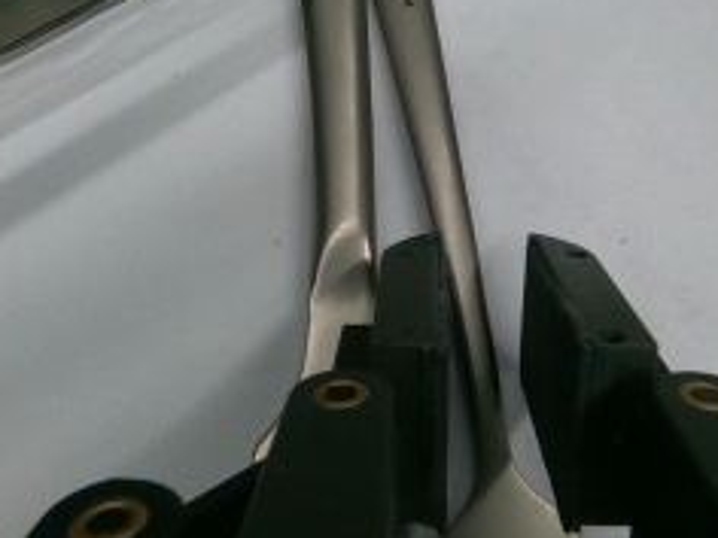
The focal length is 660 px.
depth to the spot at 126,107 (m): 0.13
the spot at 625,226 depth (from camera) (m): 0.12
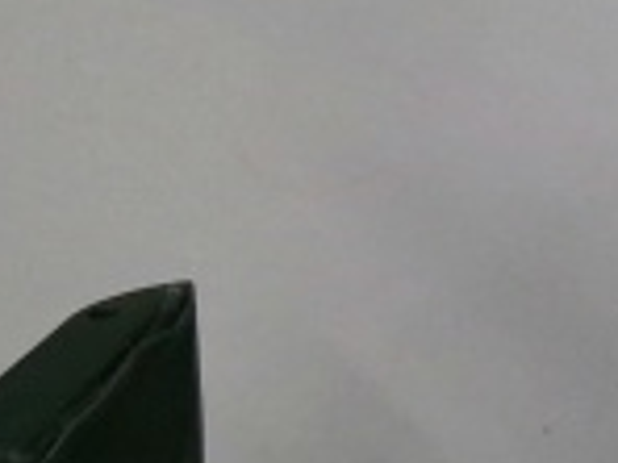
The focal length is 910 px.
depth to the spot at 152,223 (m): 0.18
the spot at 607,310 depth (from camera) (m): 0.14
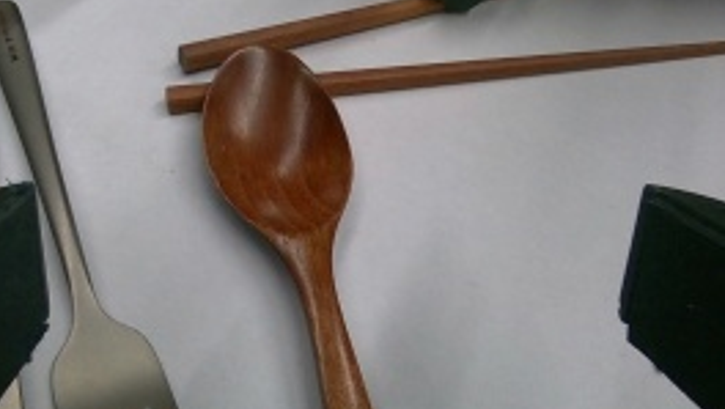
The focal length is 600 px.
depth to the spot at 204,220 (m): 0.16
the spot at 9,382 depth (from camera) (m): 0.07
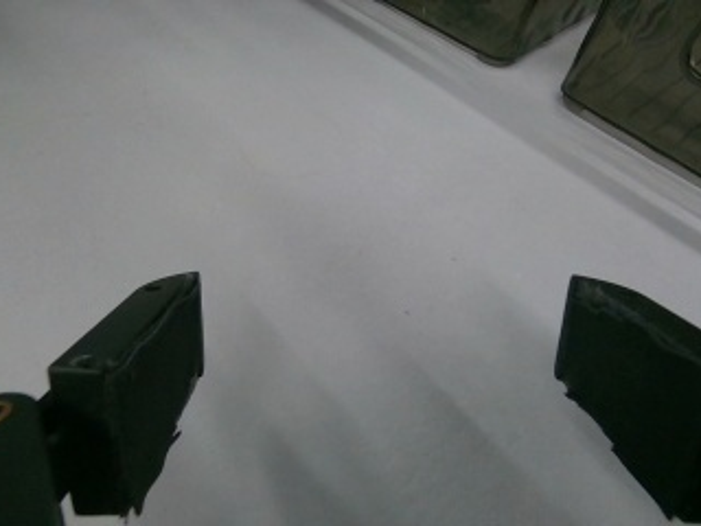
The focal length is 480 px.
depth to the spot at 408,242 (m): 0.16
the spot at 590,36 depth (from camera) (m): 0.18
